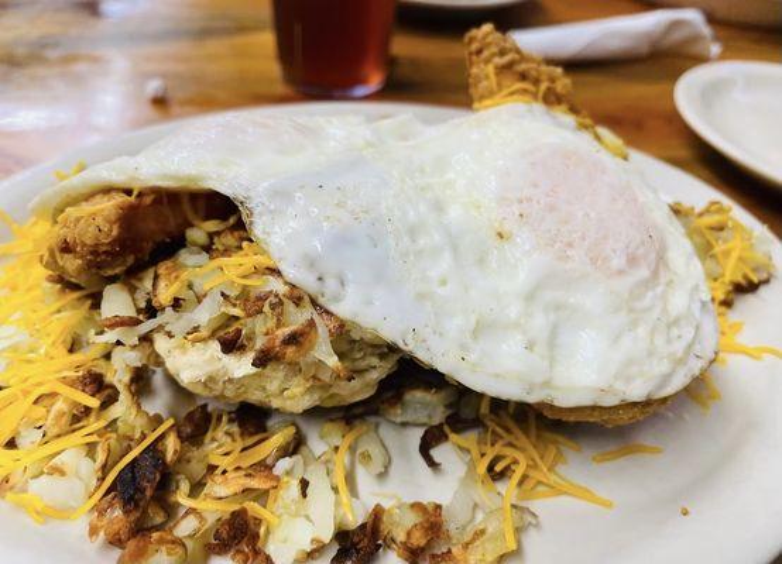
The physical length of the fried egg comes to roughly 16 centimetres.
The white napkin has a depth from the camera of 50 centimetres.
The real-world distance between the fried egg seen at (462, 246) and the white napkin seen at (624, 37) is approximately 27 centimetres.
